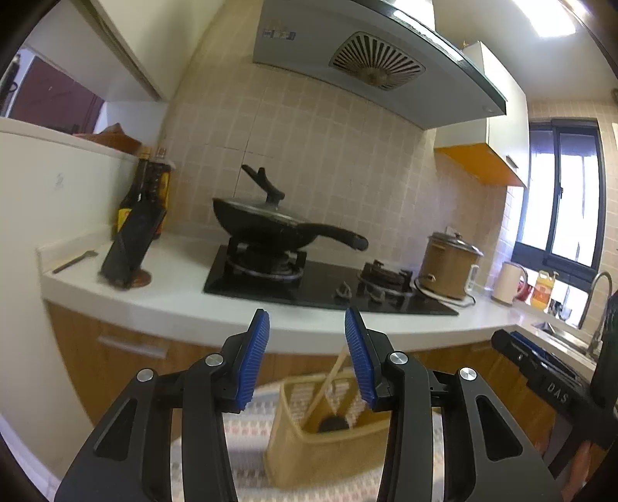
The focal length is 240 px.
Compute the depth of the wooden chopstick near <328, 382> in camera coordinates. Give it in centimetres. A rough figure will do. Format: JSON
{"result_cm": 22}
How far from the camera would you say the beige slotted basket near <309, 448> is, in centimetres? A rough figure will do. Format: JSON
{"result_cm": 14}
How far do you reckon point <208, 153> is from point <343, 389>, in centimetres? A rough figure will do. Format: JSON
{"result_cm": 87}
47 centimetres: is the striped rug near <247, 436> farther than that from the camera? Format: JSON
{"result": false}
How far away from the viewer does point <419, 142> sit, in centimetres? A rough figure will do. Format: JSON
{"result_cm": 100}
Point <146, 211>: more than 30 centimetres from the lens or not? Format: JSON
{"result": true}
